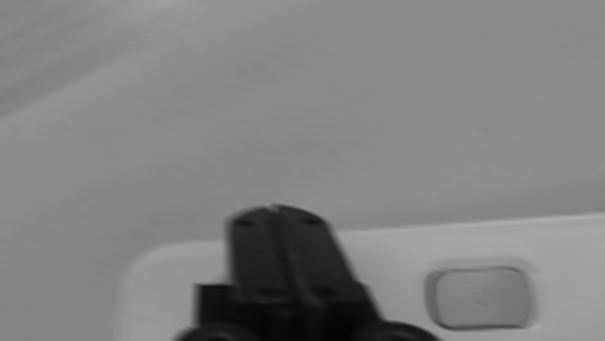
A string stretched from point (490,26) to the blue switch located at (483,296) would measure 9.1 centimetres.
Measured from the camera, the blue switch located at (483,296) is 10.9 centimetres away.
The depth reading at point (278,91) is 17.0 centimetres.
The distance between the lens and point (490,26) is 17.0 centimetres.
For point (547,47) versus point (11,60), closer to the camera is point (547,47).
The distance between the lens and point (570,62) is 16.2 centimetres.
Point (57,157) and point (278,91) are 7.3 centimetres apart.
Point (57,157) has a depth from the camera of 17.0 centimetres.
